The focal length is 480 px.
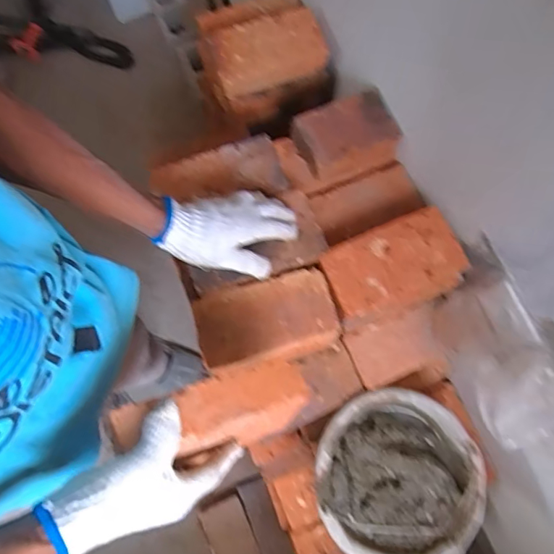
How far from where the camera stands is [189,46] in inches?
53.49

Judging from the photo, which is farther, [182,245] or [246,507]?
[246,507]

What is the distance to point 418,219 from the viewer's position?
2.240 feet

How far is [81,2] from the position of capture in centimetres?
152.4

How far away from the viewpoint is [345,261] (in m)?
0.67

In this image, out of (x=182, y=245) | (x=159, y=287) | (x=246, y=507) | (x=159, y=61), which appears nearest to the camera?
(x=182, y=245)

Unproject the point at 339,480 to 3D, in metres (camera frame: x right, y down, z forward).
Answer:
(0.097, 0.317, 0.752)

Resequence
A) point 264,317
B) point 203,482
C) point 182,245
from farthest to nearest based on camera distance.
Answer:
point 264,317, point 182,245, point 203,482

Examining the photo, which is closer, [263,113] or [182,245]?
[182,245]

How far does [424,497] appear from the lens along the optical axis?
0.74 meters

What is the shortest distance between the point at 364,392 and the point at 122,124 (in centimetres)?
110.2

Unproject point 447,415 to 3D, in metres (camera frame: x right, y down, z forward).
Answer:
(0.272, 0.220, 0.763)

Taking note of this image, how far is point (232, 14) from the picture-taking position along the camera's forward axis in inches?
32.95

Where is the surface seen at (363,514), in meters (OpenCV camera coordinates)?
(0.133, 0.362, 0.737)

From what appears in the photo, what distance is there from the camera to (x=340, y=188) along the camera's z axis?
753 mm

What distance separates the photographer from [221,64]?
79.9 centimetres

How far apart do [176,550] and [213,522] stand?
0.377 feet

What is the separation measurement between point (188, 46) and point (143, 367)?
3.342 feet

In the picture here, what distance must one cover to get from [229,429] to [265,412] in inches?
1.53

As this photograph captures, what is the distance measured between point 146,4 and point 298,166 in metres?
1.02

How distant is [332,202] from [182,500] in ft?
1.57

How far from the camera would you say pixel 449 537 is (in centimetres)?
71.9

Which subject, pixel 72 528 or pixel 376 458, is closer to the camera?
pixel 72 528
